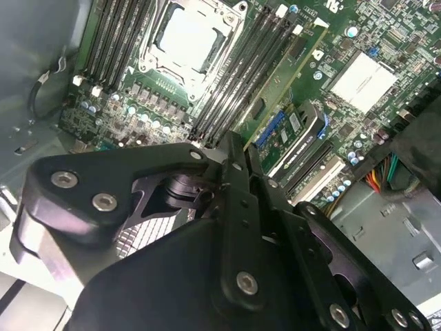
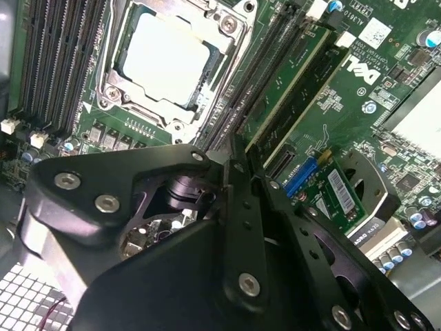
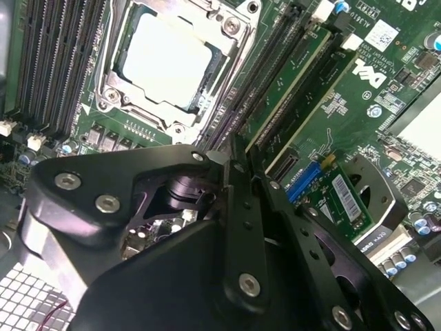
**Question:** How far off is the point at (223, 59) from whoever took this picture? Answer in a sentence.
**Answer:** The camera sees the point at (223, 59) at a depth of 15.3 centimeters.

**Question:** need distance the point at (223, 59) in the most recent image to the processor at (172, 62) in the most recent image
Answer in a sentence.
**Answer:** Measured point to point, the point at (223, 59) in the most recent image and the processor at (172, 62) in the most recent image are 2.9 centimeters apart.

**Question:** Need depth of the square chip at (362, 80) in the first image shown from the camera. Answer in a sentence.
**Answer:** The z-distance from the camera to the square chip at (362, 80) in the first image shown is 24.7 centimeters.

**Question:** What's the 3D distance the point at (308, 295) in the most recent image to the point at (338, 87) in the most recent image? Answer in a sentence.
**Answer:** The point at (308, 295) in the most recent image and the point at (338, 87) in the most recent image are 12.7 centimeters apart.

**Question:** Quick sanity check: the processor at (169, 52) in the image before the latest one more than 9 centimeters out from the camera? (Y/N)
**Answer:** Y

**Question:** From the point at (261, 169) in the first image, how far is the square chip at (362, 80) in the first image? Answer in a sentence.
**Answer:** Taking depth into account, the point at (261, 169) in the first image and the square chip at (362, 80) in the first image are 17.1 centimeters apart.

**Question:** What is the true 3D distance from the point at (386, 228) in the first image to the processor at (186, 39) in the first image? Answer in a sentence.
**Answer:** distance from the point at (386, 228) in the first image to the processor at (186, 39) in the first image is roughly 25.3 centimeters

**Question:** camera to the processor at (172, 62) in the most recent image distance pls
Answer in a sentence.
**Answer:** The processor at (172, 62) in the most recent image has a depth from the camera of 15.3 centimeters.

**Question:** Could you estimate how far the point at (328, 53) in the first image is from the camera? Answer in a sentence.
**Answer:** The point at (328, 53) in the first image sits 24.8 centimeters from the camera.

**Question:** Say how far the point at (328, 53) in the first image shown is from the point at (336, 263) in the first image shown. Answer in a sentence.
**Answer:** As the crow flies, the point at (328, 53) in the first image shown to the point at (336, 263) in the first image shown is 20.7 centimeters.

